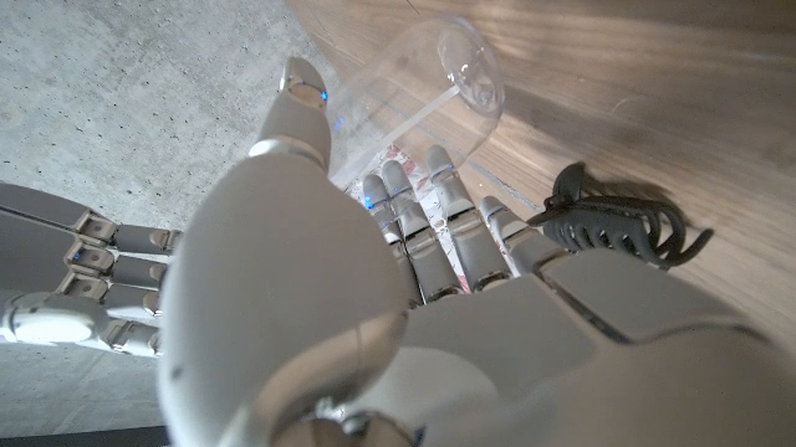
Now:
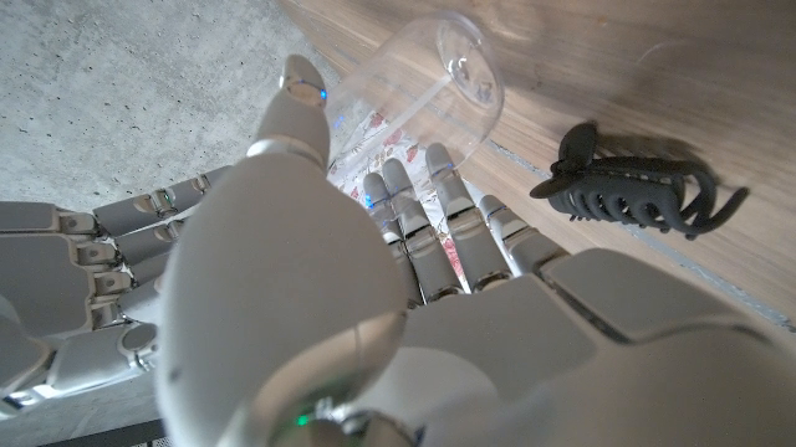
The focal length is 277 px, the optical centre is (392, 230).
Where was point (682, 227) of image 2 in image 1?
[656, 261]
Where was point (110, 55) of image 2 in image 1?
[166, 73]
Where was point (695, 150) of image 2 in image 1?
[667, 193]
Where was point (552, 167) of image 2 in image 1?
[546, 201]
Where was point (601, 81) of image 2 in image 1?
[584, 127]
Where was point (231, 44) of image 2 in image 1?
[271, 74]
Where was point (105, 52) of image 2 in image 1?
[162, 71]
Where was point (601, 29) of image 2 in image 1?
[580, 83]
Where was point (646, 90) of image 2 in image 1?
[620, 136]
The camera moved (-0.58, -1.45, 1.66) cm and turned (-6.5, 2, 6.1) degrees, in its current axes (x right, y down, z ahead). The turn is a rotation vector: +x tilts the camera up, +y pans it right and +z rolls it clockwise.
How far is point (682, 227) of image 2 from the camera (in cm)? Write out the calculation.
In image 1: (656, 261)
Lens distortion: small
With the camera's turn undone = (656, 261) rotated by (6.5, -2, -6.1) degrees = (638, 202)
Disparity in x = 638 − 682 = -44 px
Pixels from centre = 638 − 392 = 246 px
Depth = (focal length × move right − pixels from centre × move ahead) ÷ disparity = (277 × (-0.58) − 246 × 1.66) ÷ (-44) = (-160.66 − 408.36) ÷ (-44) = -569.02 ÷ (-44) = 12.9 cm
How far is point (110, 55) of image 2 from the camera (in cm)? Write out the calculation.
In image 1: (166, 73)
Lens distortion: small, but non-square pixels can throw off triangulation
Depth by eye ≈ 53.4 cm
